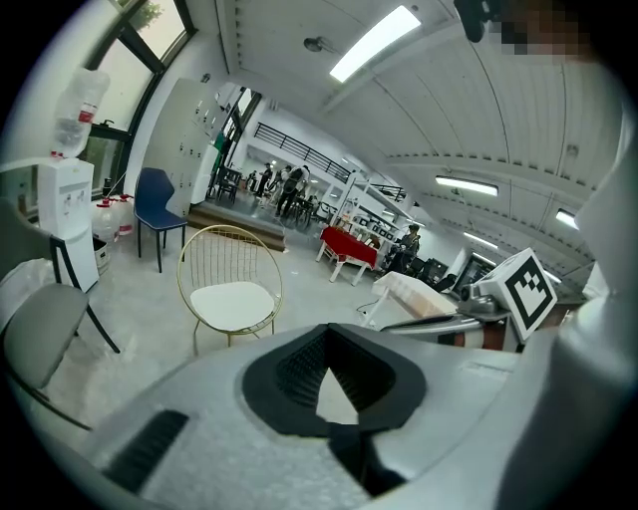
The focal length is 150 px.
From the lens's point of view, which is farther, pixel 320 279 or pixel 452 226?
pixel 452 226

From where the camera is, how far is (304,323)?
4.391ft

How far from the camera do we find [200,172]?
1.848m

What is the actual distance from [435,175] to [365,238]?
7.722ft

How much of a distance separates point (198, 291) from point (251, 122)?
20.502 ft

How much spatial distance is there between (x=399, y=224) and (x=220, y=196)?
493.0cm

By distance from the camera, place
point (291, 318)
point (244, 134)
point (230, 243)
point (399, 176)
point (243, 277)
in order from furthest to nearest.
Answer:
1. point (244, 134)
2. point (399, 176)
3. point (230, 243)
4. point (243, 277)
5. point (291, 318)

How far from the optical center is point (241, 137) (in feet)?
13.646

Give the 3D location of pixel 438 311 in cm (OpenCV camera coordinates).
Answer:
(76.9, 38.8, 83.1)

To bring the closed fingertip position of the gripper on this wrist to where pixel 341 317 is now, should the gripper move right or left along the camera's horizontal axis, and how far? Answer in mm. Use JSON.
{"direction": "right", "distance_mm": 206}

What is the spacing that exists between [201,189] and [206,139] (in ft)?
2.887

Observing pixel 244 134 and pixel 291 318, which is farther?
pixel 244 134

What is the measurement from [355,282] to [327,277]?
0.535 m

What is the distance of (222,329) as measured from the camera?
0.461 metres

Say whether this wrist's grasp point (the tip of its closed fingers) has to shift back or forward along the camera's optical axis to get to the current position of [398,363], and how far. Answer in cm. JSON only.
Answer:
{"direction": "back", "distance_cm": 5.2}

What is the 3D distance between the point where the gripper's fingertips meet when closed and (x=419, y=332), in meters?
0.105

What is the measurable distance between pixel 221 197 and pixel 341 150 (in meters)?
4.075

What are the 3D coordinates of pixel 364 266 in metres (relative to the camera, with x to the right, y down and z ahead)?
(0.724, 0.230, 2.582)

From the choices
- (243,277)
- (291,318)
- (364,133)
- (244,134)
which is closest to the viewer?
(291,318)

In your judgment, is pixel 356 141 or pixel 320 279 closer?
pixel 320 279

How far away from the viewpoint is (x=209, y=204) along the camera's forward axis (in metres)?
2.444

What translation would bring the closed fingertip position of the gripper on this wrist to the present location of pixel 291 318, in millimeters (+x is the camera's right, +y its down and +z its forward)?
(-299, 551, 1214)

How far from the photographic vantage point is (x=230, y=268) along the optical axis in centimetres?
154.9

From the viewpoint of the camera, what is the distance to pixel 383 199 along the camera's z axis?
3165mm

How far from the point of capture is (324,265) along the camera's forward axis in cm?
296.3

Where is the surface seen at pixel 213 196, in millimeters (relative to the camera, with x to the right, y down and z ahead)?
(-2573, -1341, 2995)

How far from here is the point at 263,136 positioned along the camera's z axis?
4.259 m
